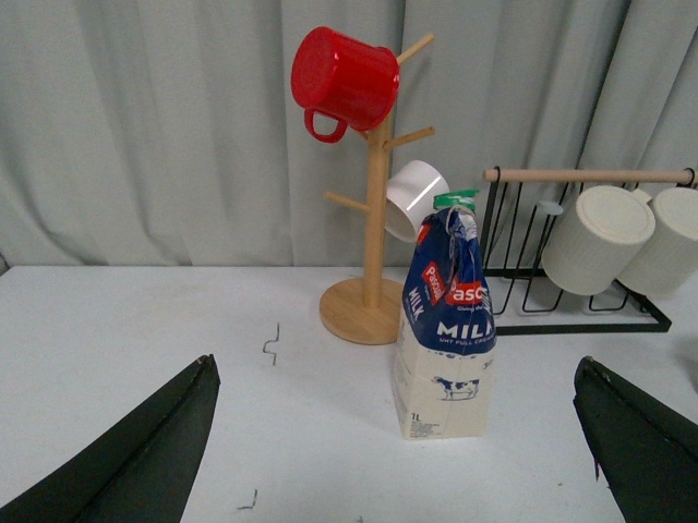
hey which is further back, the milk located at (446, 327) or the spot at pixel (119, 357)
My answer is the spot at pixel (119, 357).
Estimate the distance between the camera and the spot at pixel (514, 268).
61.9 centimeters from the camera.
The spot at pixel (617, 381) is how far from the camera?
Maybe 8.8 centimeters.
how far away is the milk located at (446, 327) from the spot at pixel (130, 314)
Close to 40.1 centimeters.
What's the depth of the spot at pixel (130, 314) in this frame?
Somewhere near 52.9 centimeters.
Camera-to-spot at pixel (357, 284) range?
That's 56.8 centimeters.
In this picture, how far from the camera is the spot at pixel (240, 452)?
I'd estimate 37.2 centimeters.
Give the 3D distance separating the spot at pixel (617, 381) and the spot at pixel (514, 268).
Approximately 56.2 centimeters.
